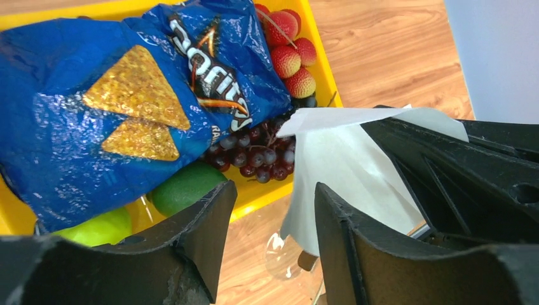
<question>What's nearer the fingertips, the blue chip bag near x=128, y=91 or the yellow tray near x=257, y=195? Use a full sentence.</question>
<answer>Between the blue chip bag and the yellow tray, the closer to the fingers is the blue chip bag.</answer>
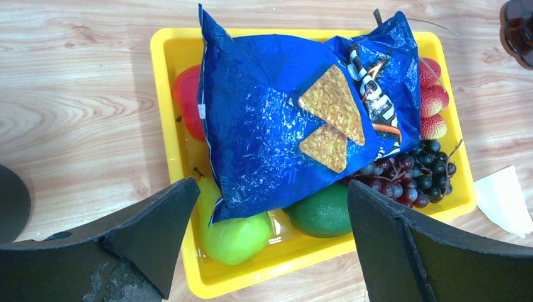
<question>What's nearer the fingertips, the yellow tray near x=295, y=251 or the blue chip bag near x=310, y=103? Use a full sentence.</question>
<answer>Between the yellow tray and the blue chip bag, the closer to the fingers is the blue chip bag.</answer>
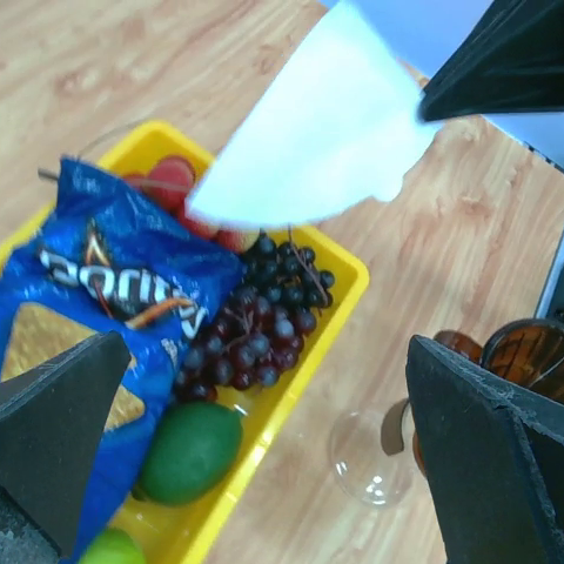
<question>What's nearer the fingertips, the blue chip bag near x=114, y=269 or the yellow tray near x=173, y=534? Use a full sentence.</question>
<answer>Between the blue chip bag and the yellow tray, the closer to the fingers is the blue chip bag.</answer>
